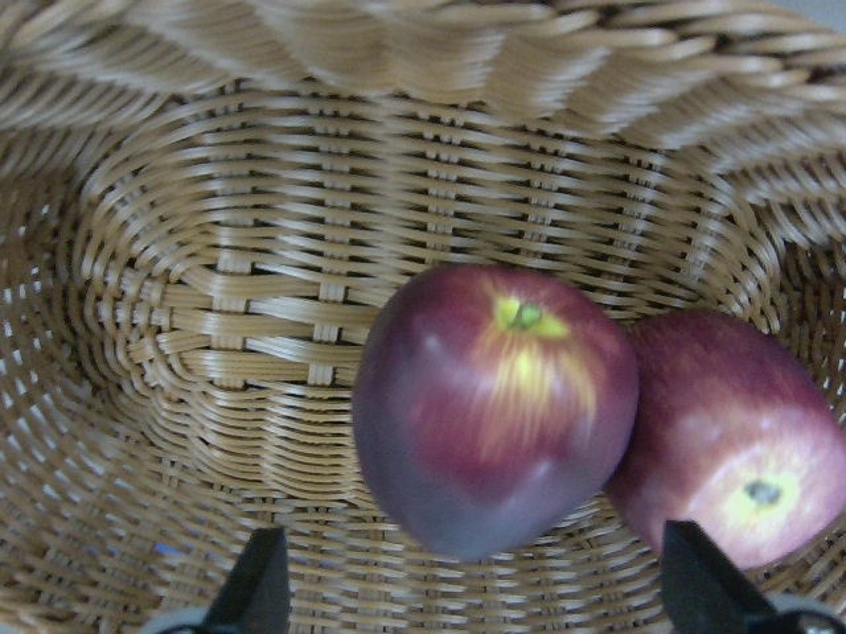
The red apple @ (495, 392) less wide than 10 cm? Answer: Yep
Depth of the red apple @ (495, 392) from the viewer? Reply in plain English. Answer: The red apple @ (495, 392) appears at a camera distance of 16 cm.
